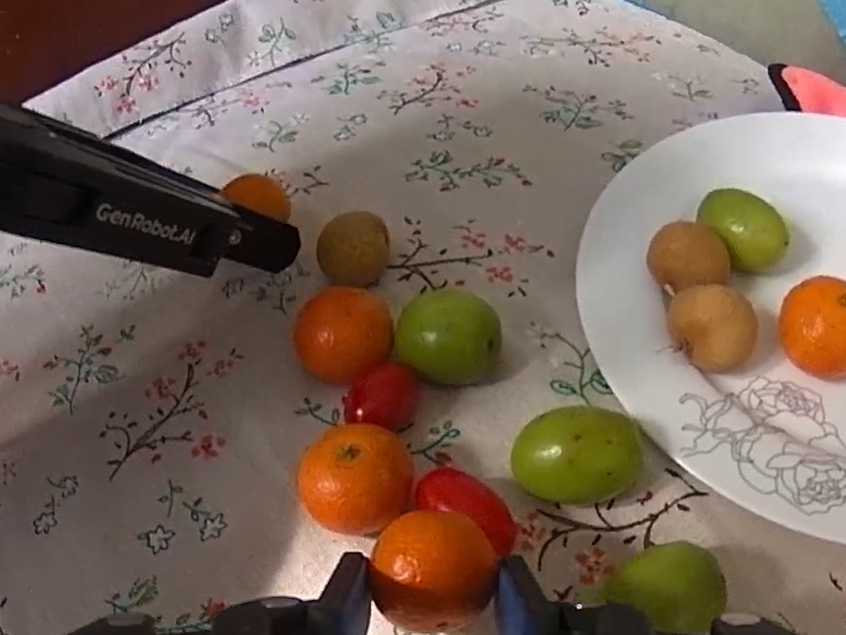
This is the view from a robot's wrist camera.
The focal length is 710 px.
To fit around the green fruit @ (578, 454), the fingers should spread 3.6 cm.
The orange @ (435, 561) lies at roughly 12.9 cm from the camera.
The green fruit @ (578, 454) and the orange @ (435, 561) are 6.8 cm apart.
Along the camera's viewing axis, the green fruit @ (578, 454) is 18.4 cm out.
